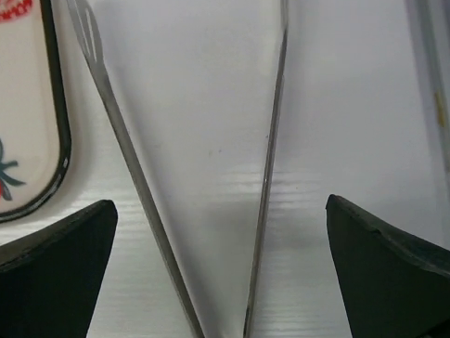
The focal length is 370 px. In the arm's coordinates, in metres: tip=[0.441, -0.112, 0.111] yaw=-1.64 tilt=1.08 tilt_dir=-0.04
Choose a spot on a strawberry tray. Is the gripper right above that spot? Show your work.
Strawberry tray: pixel (3, 134)
Going straight down, the gripper lands at: (231, 217)
Gap right in the picture ~ -0.154 m
Gap up in the picture ~ 0.057 m
Picture right, in the arm's axes = (cos(yaw), sin(yaw)) = (cos(-1.64), sin(-1.64)) = (-0.069, -0.998)
Picture up, in the arm's axes = (-sin(yaw), cos(yaw)) = (0.998, -0.069)
Move = gap right * picture right + gap up * picture up = -0.154 * (-0.069, -0.998) + 0.057 * (0.998, -0.069) = (0.068, 0.150) m
Target = tip + move = (0.441, -0.112) + (0.068, 0.150) = (0.509, 0.038) m
Length of the move = sqrt(0.068**2 + 0.150**2) = 0.165 m
Lined up (within 0.02 m)? 0.165 >= 0.02, so no
